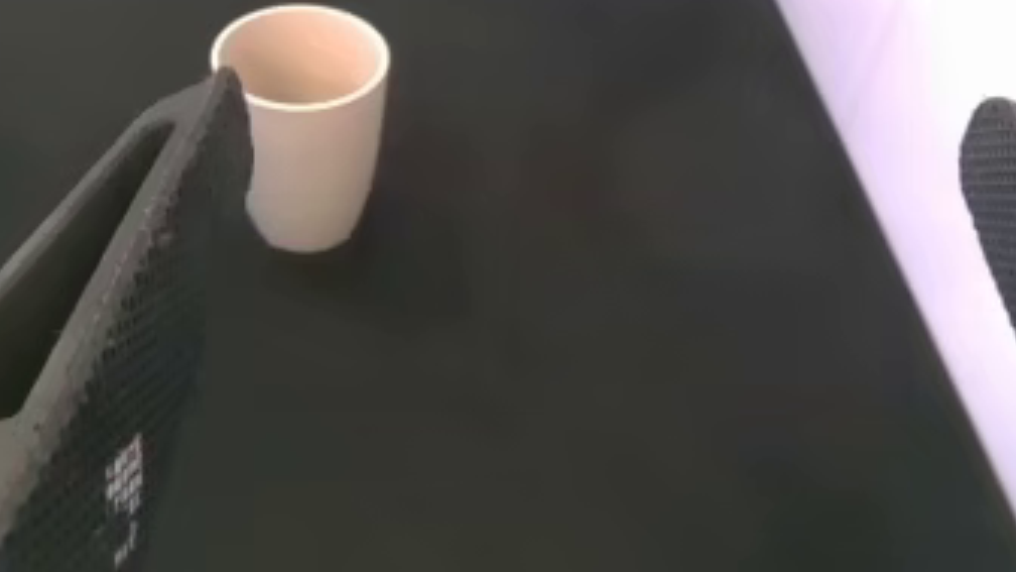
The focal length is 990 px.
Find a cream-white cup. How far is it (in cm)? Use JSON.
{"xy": [306, 52], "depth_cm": 47.9}
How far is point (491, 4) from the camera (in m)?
0.699
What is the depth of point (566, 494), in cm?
40.0
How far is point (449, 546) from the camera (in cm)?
37.6
